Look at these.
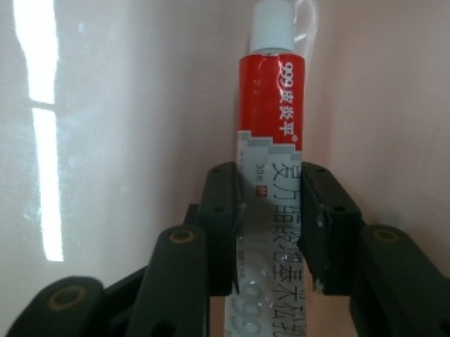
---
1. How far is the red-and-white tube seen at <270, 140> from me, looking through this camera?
0.094 m.
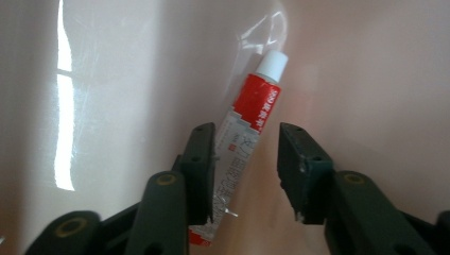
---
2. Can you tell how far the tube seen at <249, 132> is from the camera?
0.135 m.
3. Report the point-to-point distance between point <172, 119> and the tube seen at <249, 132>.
0.046 m.
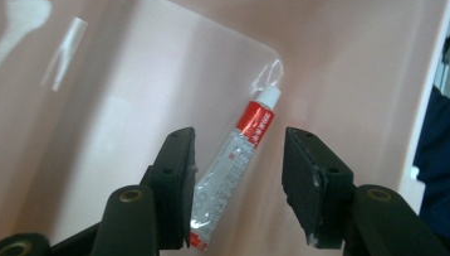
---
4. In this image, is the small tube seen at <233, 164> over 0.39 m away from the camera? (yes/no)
No.
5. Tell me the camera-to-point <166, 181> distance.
0.073 m.
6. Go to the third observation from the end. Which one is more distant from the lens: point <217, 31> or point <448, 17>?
Point <217, 31>.
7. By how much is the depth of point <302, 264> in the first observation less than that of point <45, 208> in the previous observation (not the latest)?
0.028 m.
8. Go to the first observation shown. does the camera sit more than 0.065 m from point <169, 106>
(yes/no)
Yes.
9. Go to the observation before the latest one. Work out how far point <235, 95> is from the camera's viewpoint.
0.148 m.
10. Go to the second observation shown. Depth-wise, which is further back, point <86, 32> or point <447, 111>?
Point <86, 32>.
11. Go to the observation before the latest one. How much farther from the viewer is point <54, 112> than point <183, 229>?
0.063 m.
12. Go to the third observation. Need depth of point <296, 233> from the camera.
0.146 m.
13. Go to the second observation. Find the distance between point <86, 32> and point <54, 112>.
0.043 m.
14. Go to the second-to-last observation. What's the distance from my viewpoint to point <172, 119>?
0.137 m.
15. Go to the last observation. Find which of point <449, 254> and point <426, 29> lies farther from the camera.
Point <426, 29>.
